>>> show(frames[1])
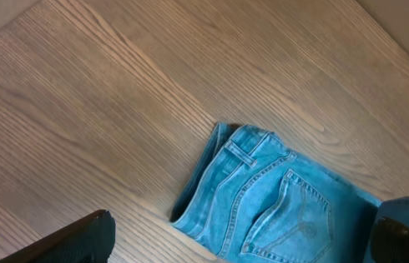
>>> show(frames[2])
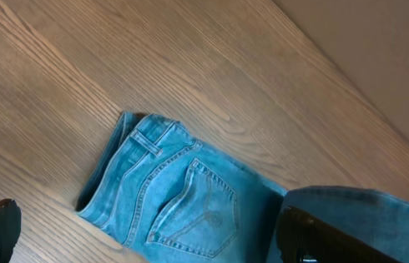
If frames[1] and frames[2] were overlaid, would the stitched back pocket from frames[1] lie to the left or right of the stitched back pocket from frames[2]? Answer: Right.
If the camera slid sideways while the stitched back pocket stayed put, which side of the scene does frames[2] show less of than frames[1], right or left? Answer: Left.
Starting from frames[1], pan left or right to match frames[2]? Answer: Right.
